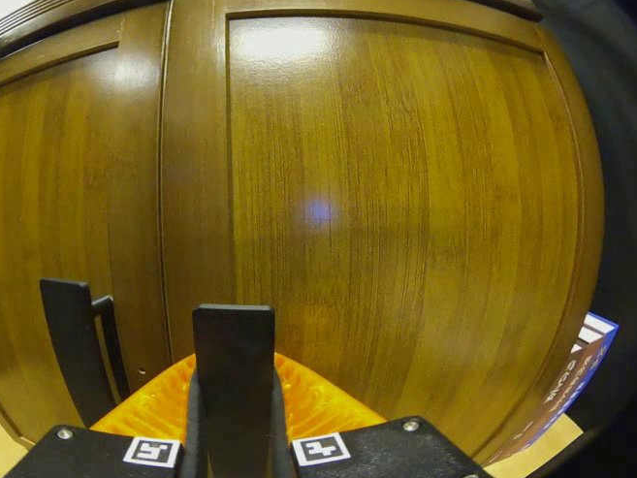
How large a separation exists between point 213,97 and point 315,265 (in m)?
0.11

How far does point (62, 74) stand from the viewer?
13.2cm

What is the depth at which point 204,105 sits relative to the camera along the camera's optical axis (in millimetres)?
142

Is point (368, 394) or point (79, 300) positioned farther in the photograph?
point (368, 394)

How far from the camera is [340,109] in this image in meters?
0.15

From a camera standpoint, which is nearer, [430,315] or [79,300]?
[79,300]

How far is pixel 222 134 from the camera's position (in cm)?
14.5

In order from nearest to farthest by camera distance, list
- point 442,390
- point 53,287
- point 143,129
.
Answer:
point 53,287 < point 143,129 < point 442,390

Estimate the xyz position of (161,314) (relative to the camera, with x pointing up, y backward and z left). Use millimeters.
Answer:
(-50, -152, 84)

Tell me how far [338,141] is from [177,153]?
0.279 feet

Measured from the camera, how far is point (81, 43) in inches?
5.01

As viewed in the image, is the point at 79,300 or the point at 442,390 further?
the point at 442,390

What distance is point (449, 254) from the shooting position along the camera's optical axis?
0.546 feet

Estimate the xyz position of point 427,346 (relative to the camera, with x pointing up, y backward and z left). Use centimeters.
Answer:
(-7.3, -17.3, -7.0)

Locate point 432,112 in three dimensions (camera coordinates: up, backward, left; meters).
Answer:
(0.077, -0.156, -0.070)

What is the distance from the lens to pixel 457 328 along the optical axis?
17.3 cm

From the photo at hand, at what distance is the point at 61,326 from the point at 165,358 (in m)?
0.06

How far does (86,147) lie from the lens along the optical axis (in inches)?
5.66

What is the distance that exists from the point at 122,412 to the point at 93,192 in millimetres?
145

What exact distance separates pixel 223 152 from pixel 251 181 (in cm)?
2.3

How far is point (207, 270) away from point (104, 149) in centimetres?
10.5

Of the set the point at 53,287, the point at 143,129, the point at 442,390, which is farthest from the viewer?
the point at 442,390

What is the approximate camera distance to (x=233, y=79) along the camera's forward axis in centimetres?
14.4
